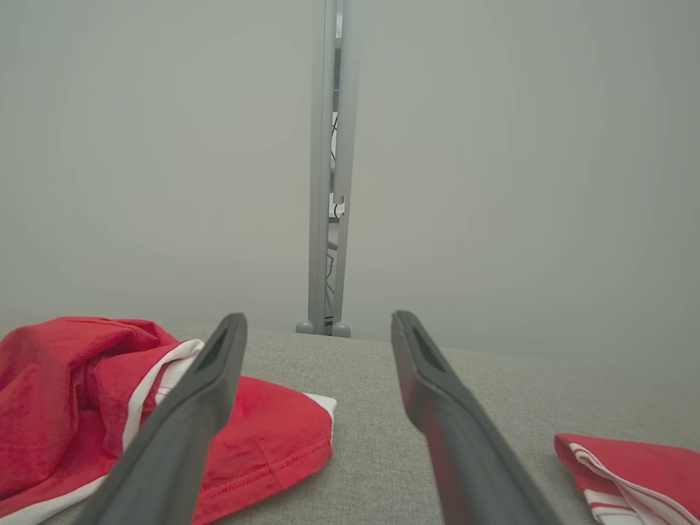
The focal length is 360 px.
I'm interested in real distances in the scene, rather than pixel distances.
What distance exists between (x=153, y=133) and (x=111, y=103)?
0.10 meters

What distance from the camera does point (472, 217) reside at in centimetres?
67.0

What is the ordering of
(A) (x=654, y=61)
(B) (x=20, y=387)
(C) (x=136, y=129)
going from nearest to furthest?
1. (B) (x=20, y=387)
2. (A) (x=654, y=61)
3. (C) (x=136, y=129)

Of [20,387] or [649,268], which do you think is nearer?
[20,387]

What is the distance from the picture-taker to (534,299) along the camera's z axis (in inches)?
27.95

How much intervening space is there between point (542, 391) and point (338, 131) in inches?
19.38

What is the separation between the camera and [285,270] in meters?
0.72

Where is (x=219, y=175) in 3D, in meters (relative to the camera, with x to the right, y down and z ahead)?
(-0.250, -0.167, 0.669)

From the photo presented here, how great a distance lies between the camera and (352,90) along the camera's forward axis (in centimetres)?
61.5

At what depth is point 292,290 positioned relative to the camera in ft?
2.42

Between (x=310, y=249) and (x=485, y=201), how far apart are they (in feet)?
1.07

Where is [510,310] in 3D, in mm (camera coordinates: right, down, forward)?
(305, 93, 722)

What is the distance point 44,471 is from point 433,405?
255 millimetres

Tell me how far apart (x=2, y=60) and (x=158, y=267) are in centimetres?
50.9

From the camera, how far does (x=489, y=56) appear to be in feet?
1.91

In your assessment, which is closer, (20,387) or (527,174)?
(20,387)

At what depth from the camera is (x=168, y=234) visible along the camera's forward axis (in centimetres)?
71.7

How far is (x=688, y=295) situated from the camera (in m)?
0.68

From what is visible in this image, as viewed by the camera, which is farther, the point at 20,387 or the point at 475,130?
the point at 475,130

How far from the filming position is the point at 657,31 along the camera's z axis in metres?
0.56

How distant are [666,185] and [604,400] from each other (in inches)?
17.79

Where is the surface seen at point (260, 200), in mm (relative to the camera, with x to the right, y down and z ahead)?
(-171, -119, 680)

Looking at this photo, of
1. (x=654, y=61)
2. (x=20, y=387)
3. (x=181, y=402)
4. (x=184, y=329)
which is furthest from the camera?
(x=654, y=61)
